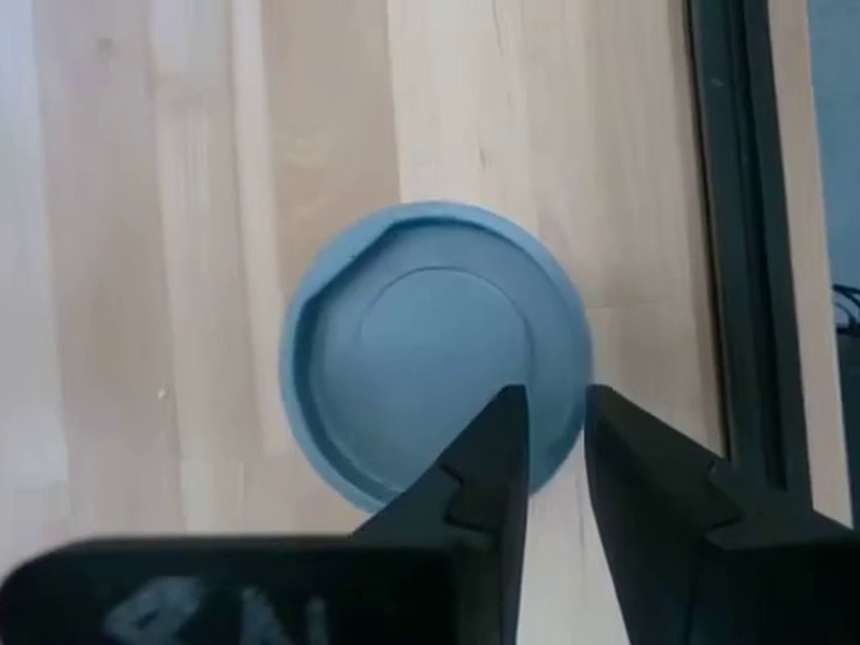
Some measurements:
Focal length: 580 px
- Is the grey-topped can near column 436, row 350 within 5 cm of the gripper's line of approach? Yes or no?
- yes
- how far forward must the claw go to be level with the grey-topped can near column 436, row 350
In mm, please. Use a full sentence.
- The approach-axis offset between the TCP and the grey-topped can near column 436, row 350 is 18 mm.
